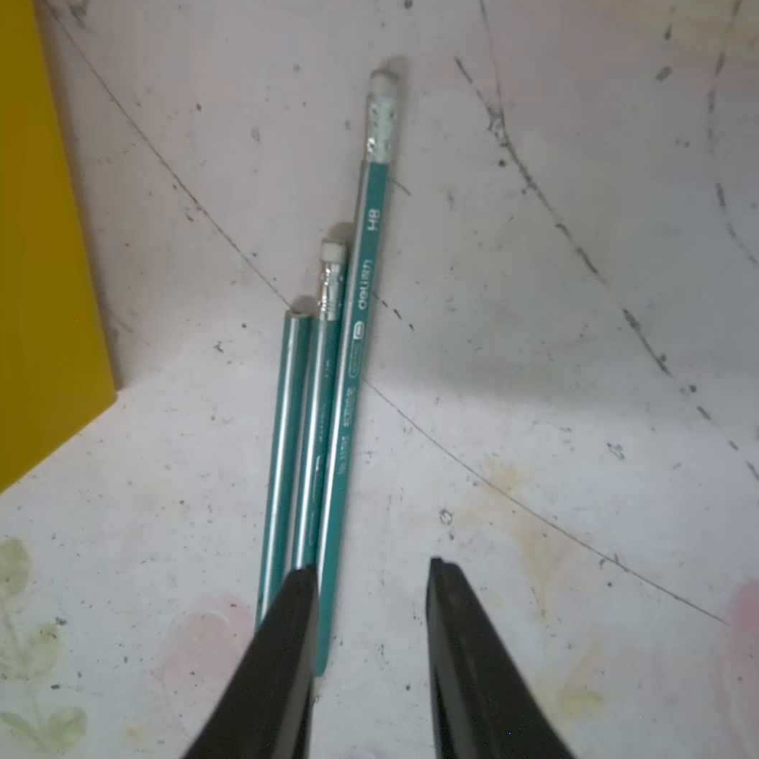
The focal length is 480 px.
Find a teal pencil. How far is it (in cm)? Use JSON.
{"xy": [381, 124], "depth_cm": 11.6}
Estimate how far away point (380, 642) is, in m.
0.159
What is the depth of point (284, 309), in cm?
13.7
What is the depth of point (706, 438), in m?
0.131
